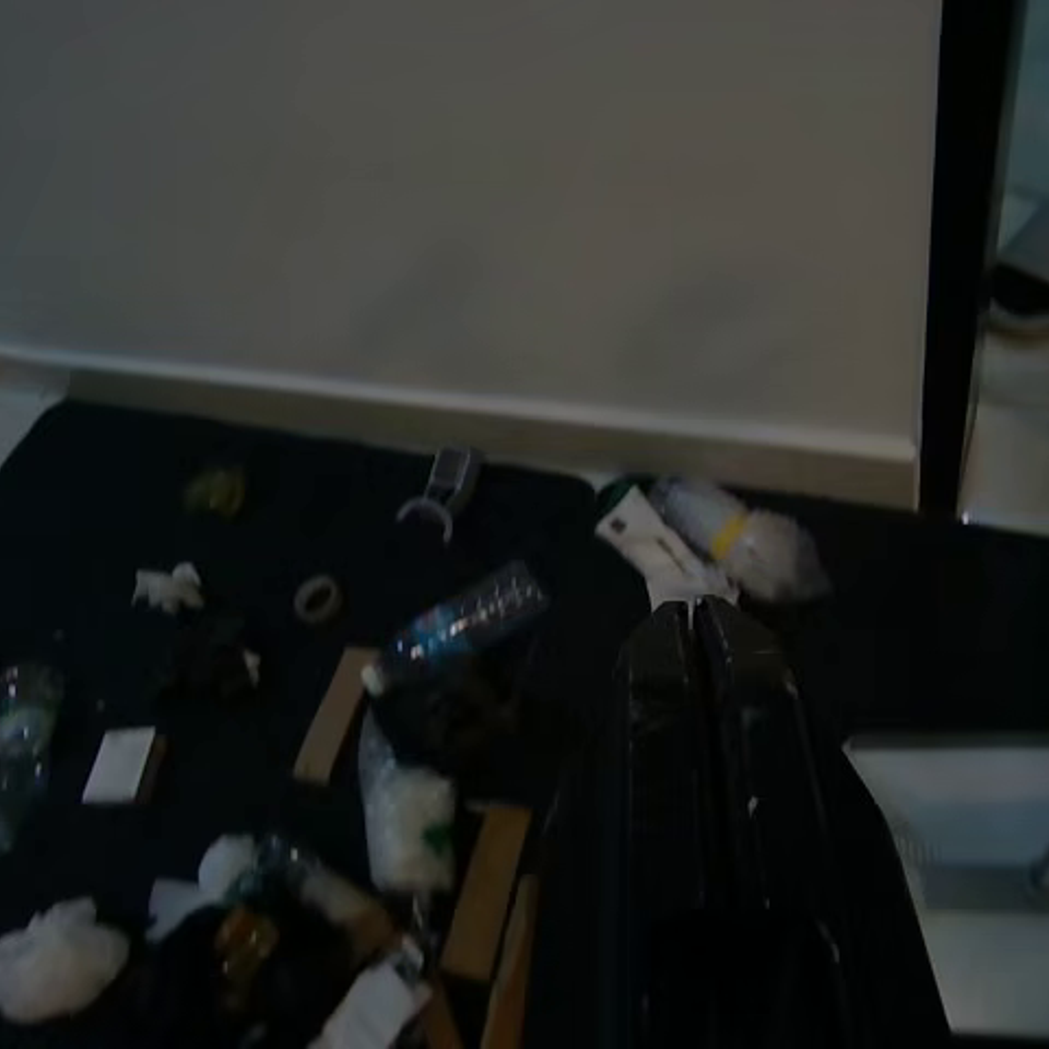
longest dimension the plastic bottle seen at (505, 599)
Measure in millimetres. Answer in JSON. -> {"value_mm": 175}
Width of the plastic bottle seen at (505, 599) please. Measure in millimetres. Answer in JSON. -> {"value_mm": 51}
